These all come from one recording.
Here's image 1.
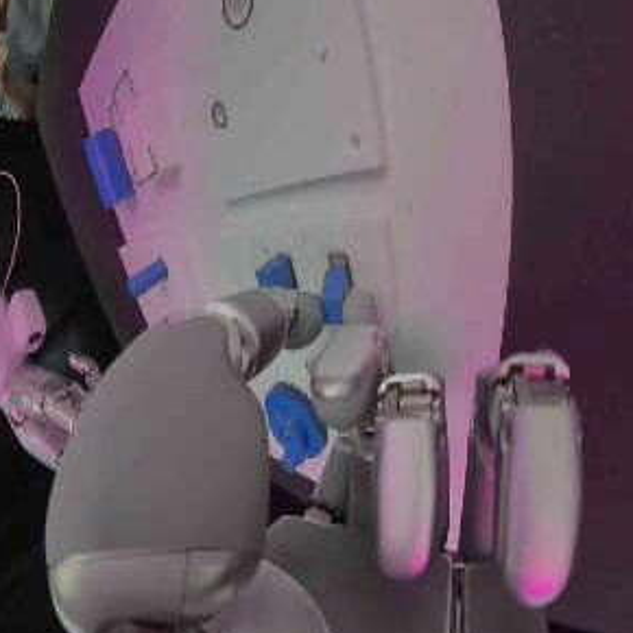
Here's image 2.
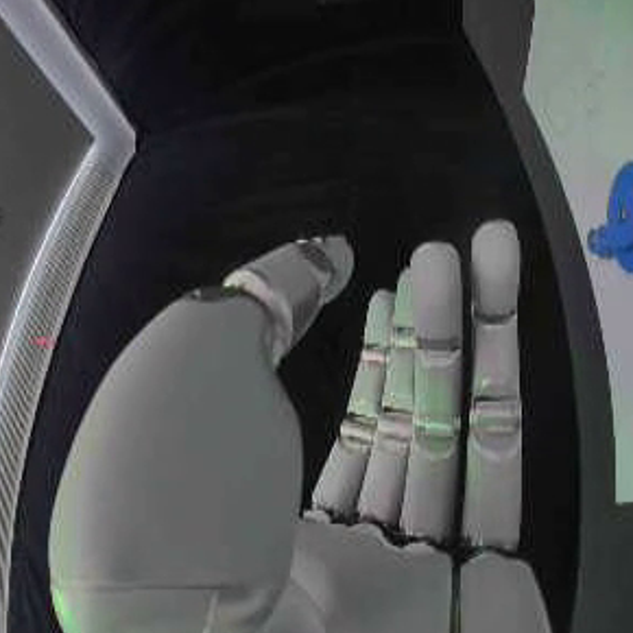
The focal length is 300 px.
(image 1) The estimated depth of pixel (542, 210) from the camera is 0.091 meters.
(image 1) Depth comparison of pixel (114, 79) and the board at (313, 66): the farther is pixel (114, 79).
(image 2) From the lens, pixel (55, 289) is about 1.219 meters away.
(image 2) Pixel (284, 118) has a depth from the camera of 0.958 meters.
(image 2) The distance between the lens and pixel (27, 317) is 1.087 meters.
